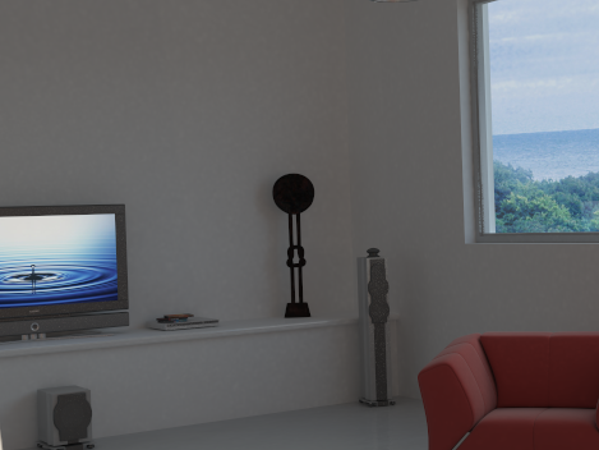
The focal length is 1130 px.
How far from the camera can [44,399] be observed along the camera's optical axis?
7323mm

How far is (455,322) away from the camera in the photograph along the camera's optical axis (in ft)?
27.1

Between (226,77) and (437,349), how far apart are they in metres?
2.66

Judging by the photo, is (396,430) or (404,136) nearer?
(396,430)

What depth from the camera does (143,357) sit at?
7.85 meters

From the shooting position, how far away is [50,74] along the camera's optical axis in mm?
8167

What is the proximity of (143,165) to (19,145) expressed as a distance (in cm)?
93

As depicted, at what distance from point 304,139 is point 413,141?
1.01 meters

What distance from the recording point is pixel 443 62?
8299mm

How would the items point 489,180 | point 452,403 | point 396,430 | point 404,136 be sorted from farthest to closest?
point 404,136 > point 489,180 > point 396,430 > point 452,403

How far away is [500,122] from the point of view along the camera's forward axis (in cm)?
797

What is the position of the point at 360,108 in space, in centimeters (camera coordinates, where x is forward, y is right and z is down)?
(927, 50, -96)

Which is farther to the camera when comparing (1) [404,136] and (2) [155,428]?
(1) [404,136]

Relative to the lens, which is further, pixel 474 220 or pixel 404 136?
pixel 404 136

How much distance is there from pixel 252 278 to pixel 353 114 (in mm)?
1611

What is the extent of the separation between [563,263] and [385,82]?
2.41 meters

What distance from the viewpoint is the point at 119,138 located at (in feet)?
27.6

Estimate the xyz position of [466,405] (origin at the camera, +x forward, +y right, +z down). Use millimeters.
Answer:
(5544, 826, 892)

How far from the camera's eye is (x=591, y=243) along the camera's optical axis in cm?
705

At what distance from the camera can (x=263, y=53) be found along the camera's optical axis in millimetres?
9041

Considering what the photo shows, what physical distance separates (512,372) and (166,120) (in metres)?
3.68

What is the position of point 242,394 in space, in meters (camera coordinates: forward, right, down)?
(8.23, -0.41, 1.22)

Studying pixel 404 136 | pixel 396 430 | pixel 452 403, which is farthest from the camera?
pixel 404 136
